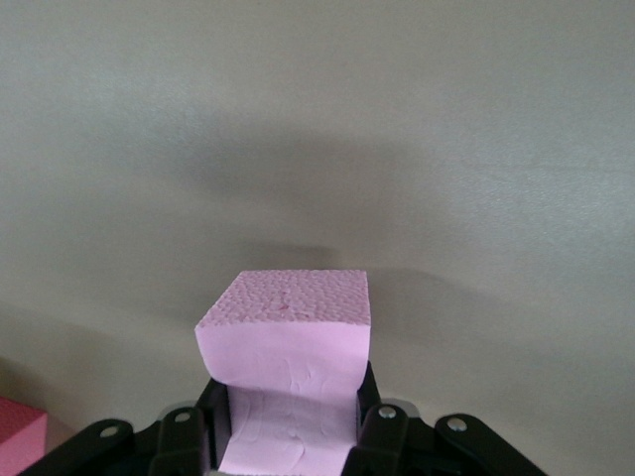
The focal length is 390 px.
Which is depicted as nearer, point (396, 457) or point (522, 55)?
point (396, 457)

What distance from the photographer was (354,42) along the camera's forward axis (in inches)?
8.04

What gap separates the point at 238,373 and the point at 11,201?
0.236m

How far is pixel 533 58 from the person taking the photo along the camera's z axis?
0.625 feet

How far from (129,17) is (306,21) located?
10.7 cm

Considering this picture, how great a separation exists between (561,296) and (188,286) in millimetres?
220

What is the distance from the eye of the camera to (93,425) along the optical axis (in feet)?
0.348

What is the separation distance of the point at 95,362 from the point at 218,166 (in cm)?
17.0

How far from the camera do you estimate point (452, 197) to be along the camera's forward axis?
0.209 m

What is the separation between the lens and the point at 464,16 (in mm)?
193

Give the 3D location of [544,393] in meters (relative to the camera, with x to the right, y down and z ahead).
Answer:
(0.129, 0.088, 0.218)

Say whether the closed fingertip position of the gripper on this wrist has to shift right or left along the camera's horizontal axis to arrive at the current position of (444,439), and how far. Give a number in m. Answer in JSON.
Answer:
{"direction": "right", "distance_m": 0.044}

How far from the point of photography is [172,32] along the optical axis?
22.1 centimetres

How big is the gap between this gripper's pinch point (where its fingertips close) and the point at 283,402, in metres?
0.033

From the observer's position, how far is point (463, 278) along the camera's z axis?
21.5cm

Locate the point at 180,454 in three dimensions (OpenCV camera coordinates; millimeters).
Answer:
(-34, 52, 92)

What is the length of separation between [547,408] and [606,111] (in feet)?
0.538

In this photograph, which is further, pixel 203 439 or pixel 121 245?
pixel 121 245

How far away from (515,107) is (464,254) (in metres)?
0.080

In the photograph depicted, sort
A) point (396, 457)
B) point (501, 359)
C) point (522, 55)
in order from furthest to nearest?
point (501, 359), point (522, 55), point (396, 457)

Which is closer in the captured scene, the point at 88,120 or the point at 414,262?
the point at 414,262

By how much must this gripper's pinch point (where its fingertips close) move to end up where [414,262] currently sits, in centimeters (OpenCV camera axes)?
(6.4, -4.7, 5.5)

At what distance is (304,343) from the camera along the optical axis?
0.126m

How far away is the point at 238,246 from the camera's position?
236mm

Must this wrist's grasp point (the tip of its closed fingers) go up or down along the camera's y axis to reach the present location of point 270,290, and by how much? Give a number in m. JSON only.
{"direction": "up", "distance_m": 0.039}

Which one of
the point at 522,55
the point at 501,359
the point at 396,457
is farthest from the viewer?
the point at 501,359

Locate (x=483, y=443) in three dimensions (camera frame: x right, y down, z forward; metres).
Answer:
(0.042, 0.052, 0.098)
